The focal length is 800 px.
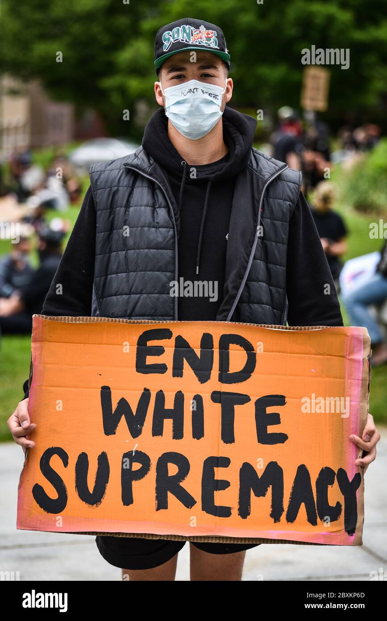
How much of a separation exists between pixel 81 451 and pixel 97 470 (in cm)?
8

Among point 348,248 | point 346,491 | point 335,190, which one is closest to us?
point 346,491

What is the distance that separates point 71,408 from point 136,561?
1.72ft

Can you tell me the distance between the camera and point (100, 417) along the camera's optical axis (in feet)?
8.30

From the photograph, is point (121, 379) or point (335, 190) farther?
point (335, 190)

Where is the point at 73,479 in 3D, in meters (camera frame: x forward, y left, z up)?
(2.50, 0.37, -0.52)

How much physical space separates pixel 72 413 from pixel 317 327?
2.69 ft

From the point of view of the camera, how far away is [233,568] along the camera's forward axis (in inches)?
104

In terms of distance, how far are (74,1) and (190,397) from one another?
46.2 meters

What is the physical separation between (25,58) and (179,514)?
47375 mm

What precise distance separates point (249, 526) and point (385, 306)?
19.4 feet

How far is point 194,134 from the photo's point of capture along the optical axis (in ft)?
8.40

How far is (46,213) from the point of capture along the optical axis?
59.3ft

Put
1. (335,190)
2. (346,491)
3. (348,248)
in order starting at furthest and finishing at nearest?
1. (335,190)
2. (348,248)
3. (346,491)

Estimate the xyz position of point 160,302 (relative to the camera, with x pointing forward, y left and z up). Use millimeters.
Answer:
(2516, 102, 24)

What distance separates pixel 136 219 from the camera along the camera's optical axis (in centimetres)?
251

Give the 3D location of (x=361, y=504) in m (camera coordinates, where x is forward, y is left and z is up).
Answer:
(2.50, -0.52, -0.60)

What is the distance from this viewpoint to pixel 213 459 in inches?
98.6

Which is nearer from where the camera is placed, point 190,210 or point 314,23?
point 190,210

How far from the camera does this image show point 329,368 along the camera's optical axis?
253 cm

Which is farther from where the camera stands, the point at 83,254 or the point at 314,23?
the point at 314,23

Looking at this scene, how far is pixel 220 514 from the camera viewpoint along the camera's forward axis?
2.46 meters

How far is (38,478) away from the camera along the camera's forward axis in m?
2.51
